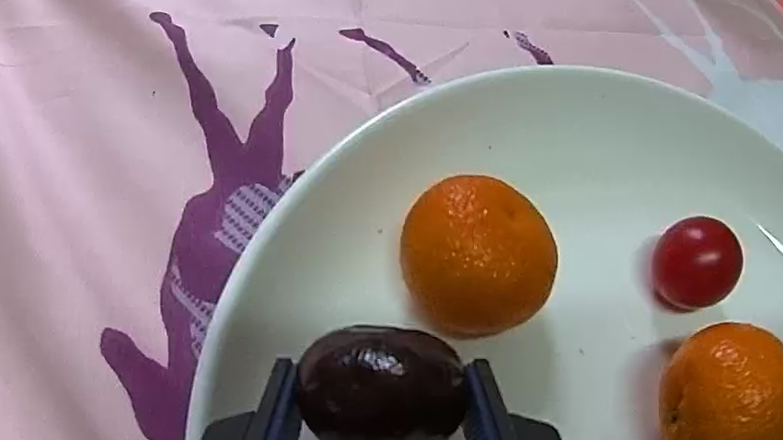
Which is the narrower of the two in the real world, the small orange seen at (478, 253) or the dark wrinkled fruit seen at (381, 394)?
The dark wrinkled fruit
Against the cherry-red fruit seen at (698, 257), is the dark wrinkled fruit seen at (381, 394) down or up in the picture?
Down
To get the dark wrinkled fruit seen at (381, 394) over to the cherry-red fruit seen at (698, 257), would it have to move closer to the camera or farther from the camera?
Farther
Vertical direction only, in the image: which way is the dark wrinkled fruit seen at (381, 394) from the small orange seen at (478, 253), up or down?
Down
For the small orange seen at (478, 253) to end up at the cherry-red fruit seen at (698, 257), does it shift right or left?
Right
Seen in the photo, is the cherry-red fruit seen at (698, 257) positioned left or right of the dark wrinkled fruit seen at (381, 394)?
Right
